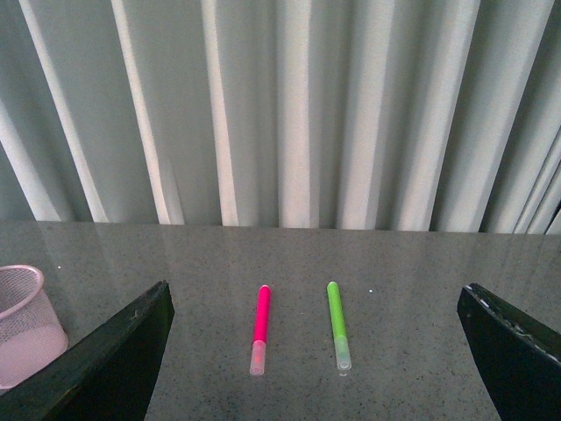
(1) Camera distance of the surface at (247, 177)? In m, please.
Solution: 0.634 m
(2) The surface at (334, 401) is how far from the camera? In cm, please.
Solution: 35.5 cm
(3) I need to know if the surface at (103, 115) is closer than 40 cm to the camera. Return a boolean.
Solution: false
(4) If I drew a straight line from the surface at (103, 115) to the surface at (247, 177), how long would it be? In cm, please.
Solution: 26.3 cm
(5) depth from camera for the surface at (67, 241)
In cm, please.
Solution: 62.5 cm
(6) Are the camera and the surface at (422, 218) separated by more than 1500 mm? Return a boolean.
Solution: false
